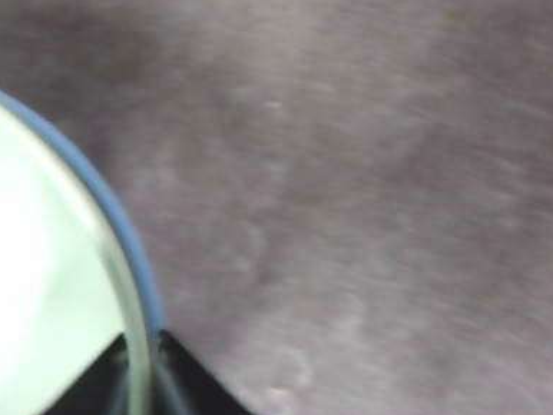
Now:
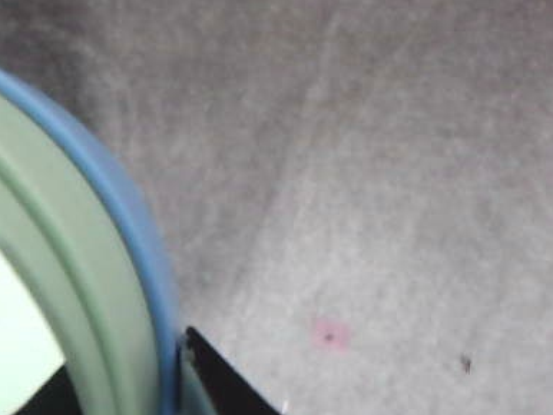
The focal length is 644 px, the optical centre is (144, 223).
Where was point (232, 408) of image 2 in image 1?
on the gripper
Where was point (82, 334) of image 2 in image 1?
moved
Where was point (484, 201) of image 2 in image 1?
out of view
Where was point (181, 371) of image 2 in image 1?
on the gripper
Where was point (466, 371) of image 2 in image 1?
out of view
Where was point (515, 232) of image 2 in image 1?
out of view
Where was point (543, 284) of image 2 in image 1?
out of view
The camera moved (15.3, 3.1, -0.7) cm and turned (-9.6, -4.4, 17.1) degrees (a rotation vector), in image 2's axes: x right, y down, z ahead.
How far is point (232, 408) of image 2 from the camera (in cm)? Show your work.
Match in image 1: it moves with the camera, so can't triangulate
Estimated depth ≈ 9.7 cm
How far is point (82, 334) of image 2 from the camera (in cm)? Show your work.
Match in image 1: it moved, so can't triangulate
Estimated depth ≈ 9.6 cm
